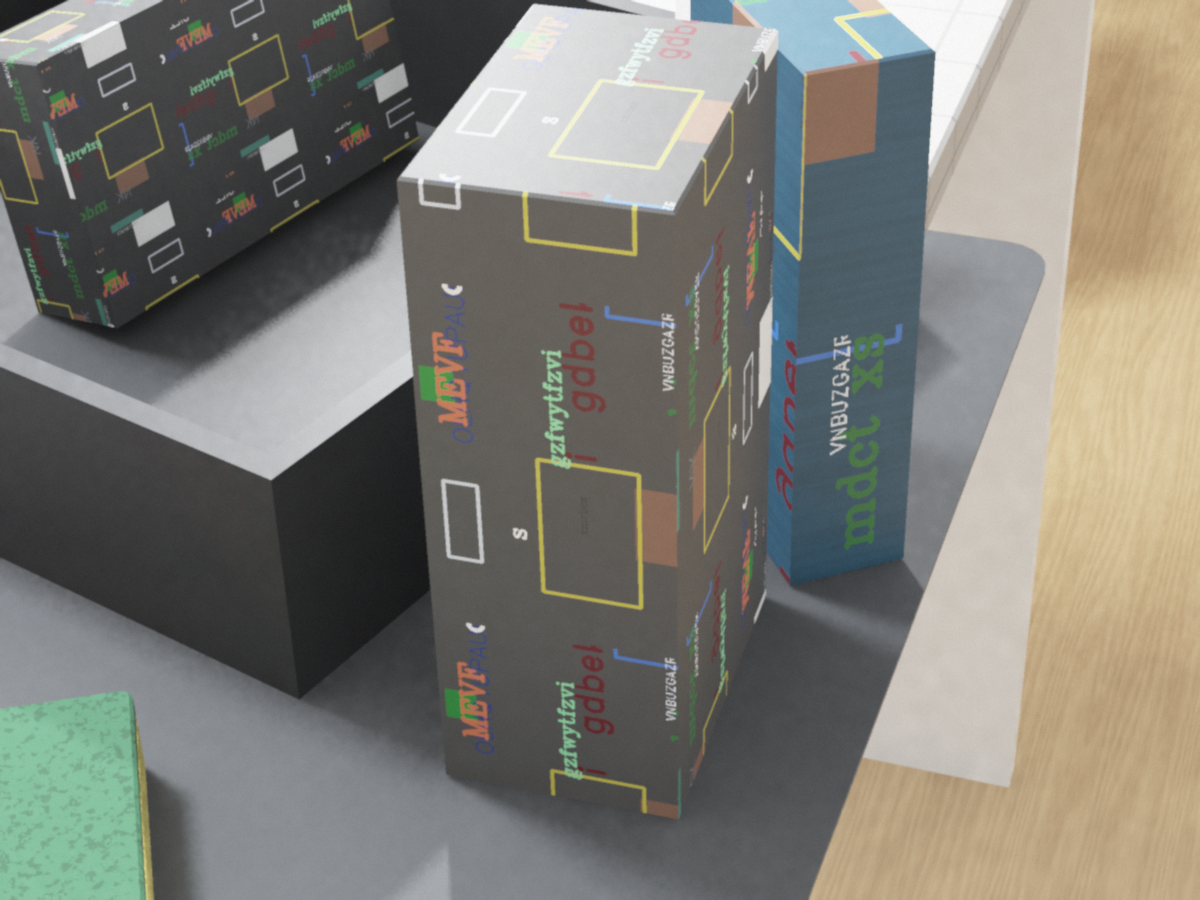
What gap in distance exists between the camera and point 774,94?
1.903 ft

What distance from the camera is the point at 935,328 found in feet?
2.60

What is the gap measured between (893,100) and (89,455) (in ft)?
0.79

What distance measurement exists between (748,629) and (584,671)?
0.09 m

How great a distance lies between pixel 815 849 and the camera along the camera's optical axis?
59.0 centimetres

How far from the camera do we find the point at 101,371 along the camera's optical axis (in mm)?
778

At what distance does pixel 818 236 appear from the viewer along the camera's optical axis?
0.61 metres

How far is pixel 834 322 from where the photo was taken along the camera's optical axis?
0.63 metres

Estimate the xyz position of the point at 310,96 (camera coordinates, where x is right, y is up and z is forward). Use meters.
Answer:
(-0.106, 0.129, 0.846)

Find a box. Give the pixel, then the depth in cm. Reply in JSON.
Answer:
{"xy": [595, 396], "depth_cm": 53.0}

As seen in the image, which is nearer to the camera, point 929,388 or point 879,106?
point 879,106

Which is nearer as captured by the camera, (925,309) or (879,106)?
(879,106)

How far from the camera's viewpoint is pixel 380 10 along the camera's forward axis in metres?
0.87

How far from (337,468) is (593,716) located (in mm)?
100

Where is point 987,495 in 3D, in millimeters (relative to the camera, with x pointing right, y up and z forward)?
(240, -28, 1435)

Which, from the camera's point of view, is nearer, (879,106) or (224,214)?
(879,106)

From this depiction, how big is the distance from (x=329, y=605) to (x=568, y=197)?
0.18 meters

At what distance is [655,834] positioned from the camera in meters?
0.59
